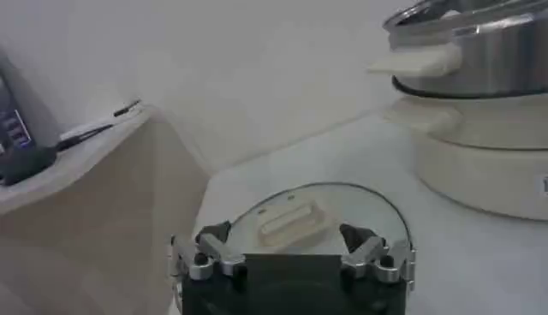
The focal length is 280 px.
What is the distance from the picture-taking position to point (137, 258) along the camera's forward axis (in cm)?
79.1

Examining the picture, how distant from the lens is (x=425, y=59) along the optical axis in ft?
0.842

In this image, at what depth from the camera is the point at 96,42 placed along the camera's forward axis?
569 millimetres

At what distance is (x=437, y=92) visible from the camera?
0.285 m

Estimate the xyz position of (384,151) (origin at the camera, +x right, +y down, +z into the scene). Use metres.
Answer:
(0.204, -0.011, 0.514)

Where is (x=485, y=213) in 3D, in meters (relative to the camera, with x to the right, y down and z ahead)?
(0.247, 0.064, 0.325)

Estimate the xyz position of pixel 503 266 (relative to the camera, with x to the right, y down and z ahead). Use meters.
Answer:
(0.222, 0.104, 0.269)

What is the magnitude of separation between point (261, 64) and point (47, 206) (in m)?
0.629

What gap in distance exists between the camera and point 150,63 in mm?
594

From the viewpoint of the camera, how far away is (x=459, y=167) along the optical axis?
0.317 metres

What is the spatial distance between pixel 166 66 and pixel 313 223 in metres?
0.458

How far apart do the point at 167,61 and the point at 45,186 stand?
0.354 metres

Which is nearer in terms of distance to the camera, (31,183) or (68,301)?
(31,183)

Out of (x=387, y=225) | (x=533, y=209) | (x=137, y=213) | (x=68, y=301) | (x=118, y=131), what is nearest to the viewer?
(x=533, y=209)

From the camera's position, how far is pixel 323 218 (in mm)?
369

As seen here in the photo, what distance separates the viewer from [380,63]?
0.988ft

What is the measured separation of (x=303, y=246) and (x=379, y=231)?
0.099 meters

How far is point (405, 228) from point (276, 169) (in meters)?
0.309

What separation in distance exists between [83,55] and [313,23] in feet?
1.575

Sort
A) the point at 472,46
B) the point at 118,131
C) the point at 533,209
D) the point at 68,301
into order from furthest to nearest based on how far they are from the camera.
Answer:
the point at 68,301 > the point at 118,131 > the point at 533,209 > the point at 472,46

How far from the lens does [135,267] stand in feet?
2.629

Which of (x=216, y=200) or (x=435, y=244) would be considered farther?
(x=216, y=200)
